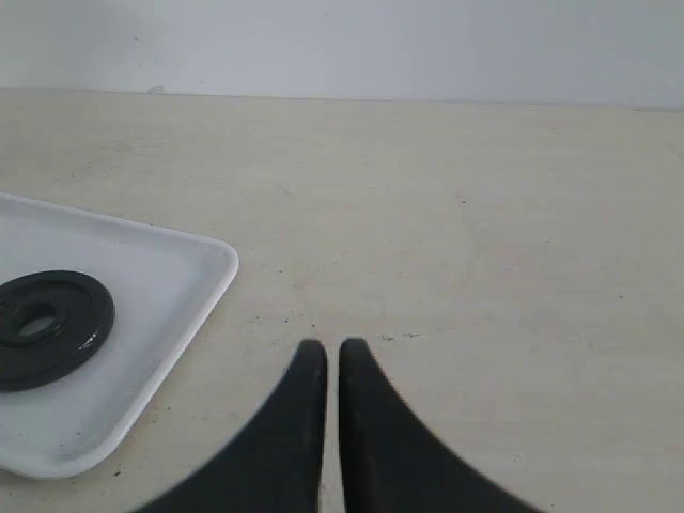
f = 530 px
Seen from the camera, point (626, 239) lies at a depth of four hundred fifty-three millimetres.
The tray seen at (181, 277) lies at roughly three hundred ninety-six millimetres from the camera.
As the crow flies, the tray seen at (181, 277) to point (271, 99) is three hundred fifty-three millimetres.
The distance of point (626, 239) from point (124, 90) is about six hundred four millimetres.
